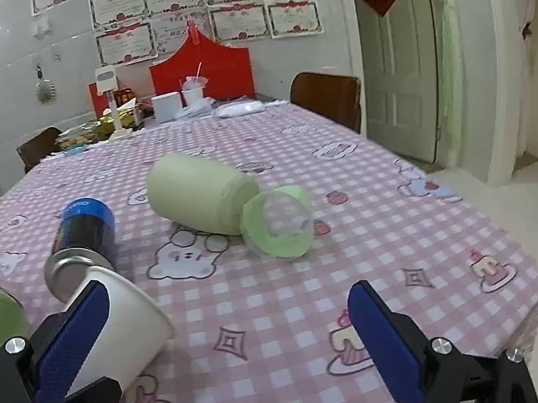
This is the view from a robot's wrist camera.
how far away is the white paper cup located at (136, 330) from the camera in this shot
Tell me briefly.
Maybe 15 cm.

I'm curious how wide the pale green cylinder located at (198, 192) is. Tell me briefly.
Looks like 7 cm.

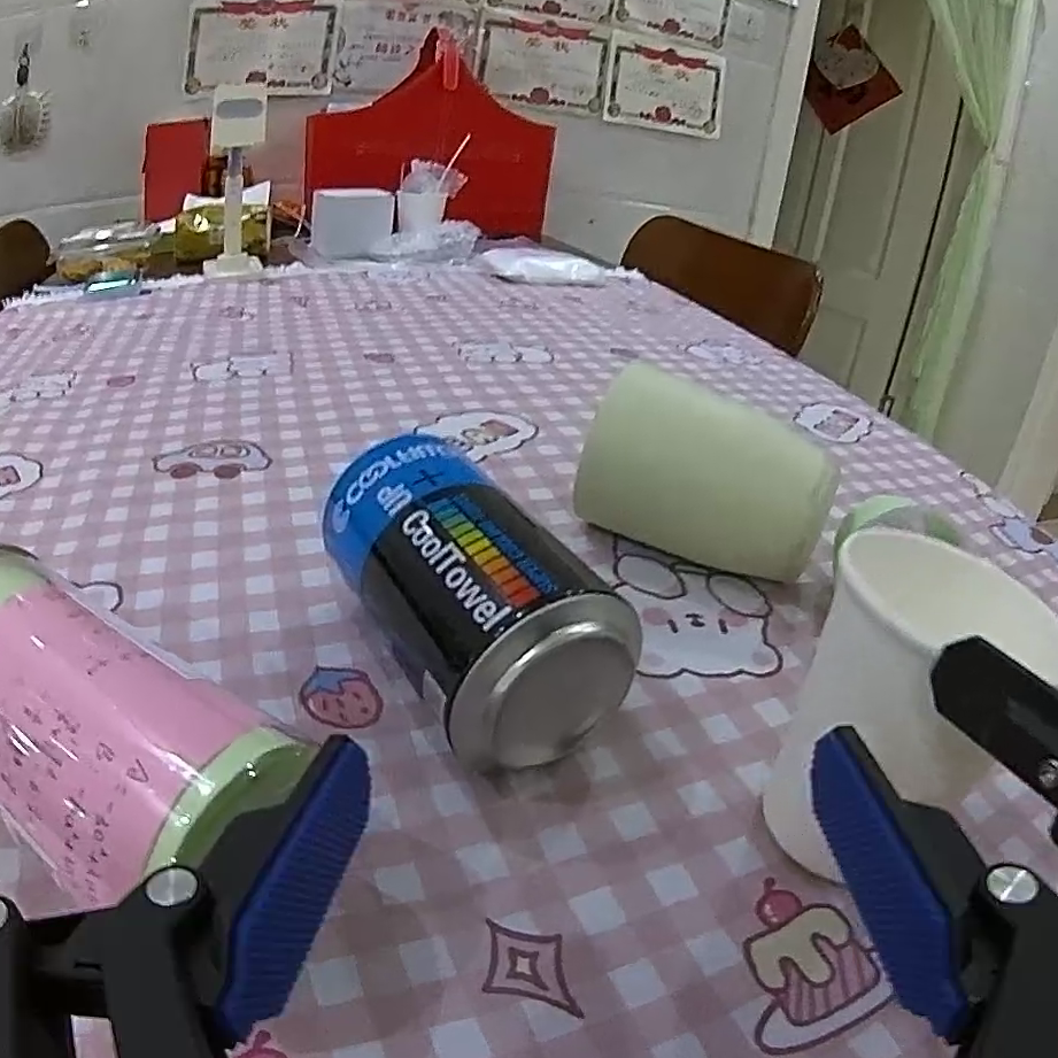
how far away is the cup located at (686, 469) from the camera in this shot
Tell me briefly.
Maybe 29 cm.

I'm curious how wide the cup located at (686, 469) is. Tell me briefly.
Looks like 7 cm.

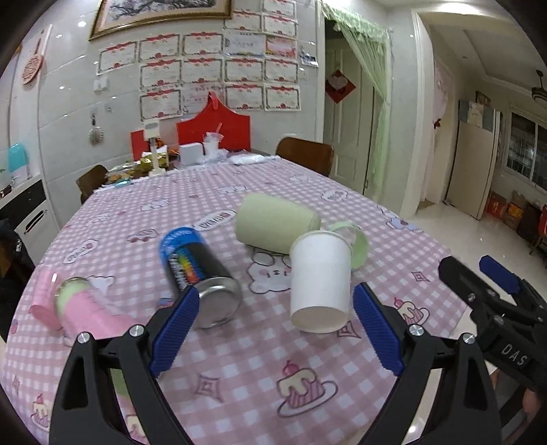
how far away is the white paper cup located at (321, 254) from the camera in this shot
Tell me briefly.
Maybe 20 cm.

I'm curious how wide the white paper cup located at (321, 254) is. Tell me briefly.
Looks like 6 cm.

